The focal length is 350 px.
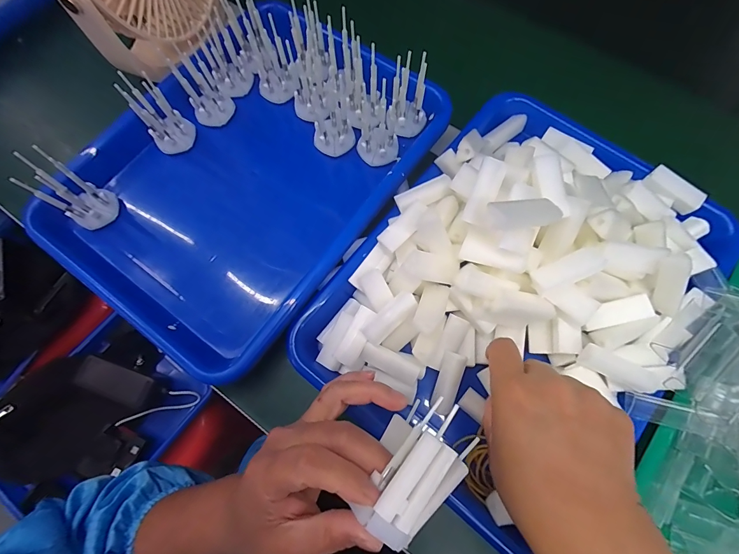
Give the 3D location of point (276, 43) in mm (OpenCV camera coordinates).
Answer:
(-89, -224, 340)

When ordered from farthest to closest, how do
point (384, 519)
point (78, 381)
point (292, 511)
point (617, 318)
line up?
point (78, 381)
point (617, 318)
point (292, 511)
point (384, 519)

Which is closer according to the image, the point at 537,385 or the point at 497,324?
the point at 537,385

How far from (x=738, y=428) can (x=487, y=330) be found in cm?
17.1

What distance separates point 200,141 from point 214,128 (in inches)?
0.75

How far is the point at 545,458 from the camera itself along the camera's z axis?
0.599ft

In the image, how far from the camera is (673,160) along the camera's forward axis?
440 mm

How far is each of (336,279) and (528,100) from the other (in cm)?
24.8

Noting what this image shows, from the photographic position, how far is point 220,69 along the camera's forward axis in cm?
34.6

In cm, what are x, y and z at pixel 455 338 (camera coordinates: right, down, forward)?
(6.9, 4.9, 28.5)

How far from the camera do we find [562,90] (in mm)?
480

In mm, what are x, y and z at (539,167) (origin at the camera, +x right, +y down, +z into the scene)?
(117, -75, 243)

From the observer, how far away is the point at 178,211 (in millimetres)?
378

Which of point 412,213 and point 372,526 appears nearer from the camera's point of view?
point 372,526

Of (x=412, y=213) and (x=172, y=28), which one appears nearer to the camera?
(x=412, y=213)

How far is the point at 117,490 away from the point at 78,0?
399mm

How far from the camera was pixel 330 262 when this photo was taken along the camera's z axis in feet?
0.953

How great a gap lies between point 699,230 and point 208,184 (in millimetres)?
457

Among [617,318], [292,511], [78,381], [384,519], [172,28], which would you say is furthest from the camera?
[78,381]

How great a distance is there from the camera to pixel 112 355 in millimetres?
645

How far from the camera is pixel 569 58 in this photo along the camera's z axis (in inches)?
18.24

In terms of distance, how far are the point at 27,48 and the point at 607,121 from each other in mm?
714

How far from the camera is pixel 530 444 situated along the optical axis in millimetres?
187
